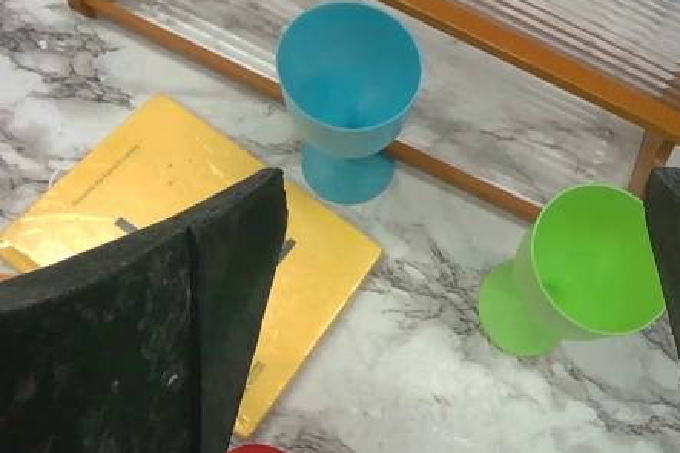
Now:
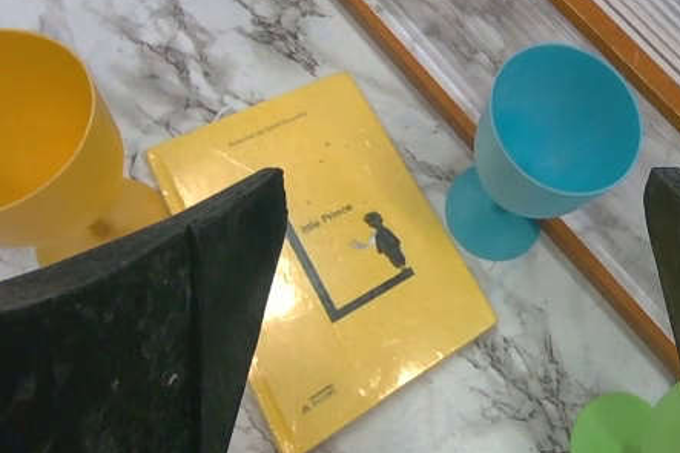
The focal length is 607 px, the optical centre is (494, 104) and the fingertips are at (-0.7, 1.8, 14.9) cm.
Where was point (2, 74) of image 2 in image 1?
out of view
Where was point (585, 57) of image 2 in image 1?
[353, 7]
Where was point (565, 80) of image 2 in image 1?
[344, 32]
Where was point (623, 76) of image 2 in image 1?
[397, 10]
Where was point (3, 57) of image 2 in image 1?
out of view
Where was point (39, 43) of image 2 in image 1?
out of view
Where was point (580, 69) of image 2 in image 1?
[352, 18]
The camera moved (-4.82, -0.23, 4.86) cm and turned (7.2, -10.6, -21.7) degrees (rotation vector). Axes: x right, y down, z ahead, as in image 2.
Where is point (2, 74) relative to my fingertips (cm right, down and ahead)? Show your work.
Same point in image 1: out of view, so can't triangulate
Depth by eye ≈ 26.9 cm
Right of the camera ≈ -22.2 cm
Down from the camera ≈ -1.3 cm
From the fingertips = (right, down, depth) - fingertips = (-22.2, -1.3, 26.9) - (-0.7, 1.8, 14.9) = (-21.5, -3.1, 12.0) cm
Would closing now pinch that exact spot? no
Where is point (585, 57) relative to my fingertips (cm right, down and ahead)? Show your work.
Same point in image 1: (353, 7)
Lens distortion: small
Without the rotation = (353, 7) rotated by (-7.2, 10.6, 21.7) degrees = (496, 61)
Disparity in x = 496 - 585 = -89 px
Pixels from centre = 496 - 494 = 2 px
Depth = (focal length × move right - pixels from centre × move ahead) / disparity = (607 × (-4.82) - 2 × 4.86) / (-89) = (-2925.74 - 9.72) / (-89) = -2935.46 / (-89) = 33.0 cm
Right of the camera = (x - centre x) × depth / focal length = (585 - 494) × 33.0 / 607 = 4.9 cm
Down from the camera = (y - centre y) × depth / focal length = (57 - 104) × 33.0 / 607 = -2.6 cm
From the fingertips = (right, down, depth) - fingertips = (4.9, -2.6, 33.0) - (-0.7, 1.8, 14.9) = (5.6, -4.4, 18.1) cm
Would closing now pinch that exact spot? no
